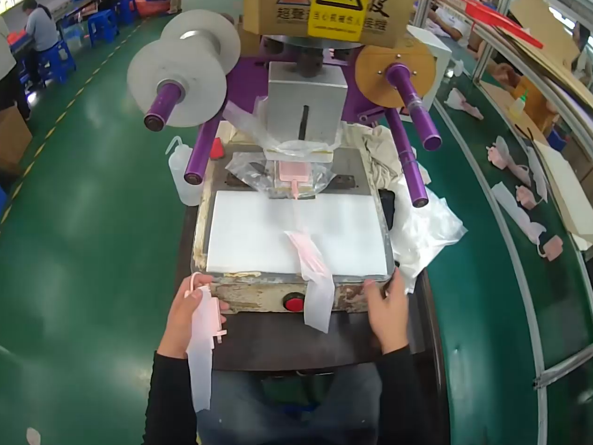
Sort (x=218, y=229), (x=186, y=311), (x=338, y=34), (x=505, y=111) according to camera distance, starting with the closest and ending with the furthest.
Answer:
(x=338, y=34), (x=186, y=311), (x=218, y=229), (x=505, y=111)

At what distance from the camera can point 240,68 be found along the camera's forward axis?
492 mm

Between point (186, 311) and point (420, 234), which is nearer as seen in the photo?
point (186, 311)

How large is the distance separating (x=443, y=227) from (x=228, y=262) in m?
0.493

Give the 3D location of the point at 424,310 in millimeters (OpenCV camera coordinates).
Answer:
(286, 196, 577)

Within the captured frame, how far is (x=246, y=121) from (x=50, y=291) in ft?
6.694

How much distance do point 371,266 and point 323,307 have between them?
0.404 feet

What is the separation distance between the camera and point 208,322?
434mm

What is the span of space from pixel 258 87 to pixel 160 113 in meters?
0.251

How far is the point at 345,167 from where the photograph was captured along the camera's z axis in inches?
26.50

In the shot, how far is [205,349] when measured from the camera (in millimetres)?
422

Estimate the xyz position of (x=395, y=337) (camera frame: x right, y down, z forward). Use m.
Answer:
(0.177, 0.202, 0.461)

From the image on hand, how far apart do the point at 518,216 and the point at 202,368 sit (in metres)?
0.895

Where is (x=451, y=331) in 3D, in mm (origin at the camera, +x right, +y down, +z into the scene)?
(318, 222, 497)

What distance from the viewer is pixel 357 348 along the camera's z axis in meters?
0.551

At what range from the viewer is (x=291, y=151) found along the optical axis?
1.593 feet

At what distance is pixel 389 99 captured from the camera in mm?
485

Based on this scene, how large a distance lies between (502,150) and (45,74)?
4.205 metres

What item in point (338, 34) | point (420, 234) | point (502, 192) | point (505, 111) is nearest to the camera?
point (338, 34)

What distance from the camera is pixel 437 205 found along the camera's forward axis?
2.154 ft

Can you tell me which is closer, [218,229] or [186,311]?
[186,311]

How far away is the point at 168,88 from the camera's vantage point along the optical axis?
0.321 m

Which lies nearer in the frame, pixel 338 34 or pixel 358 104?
pixel 338 34
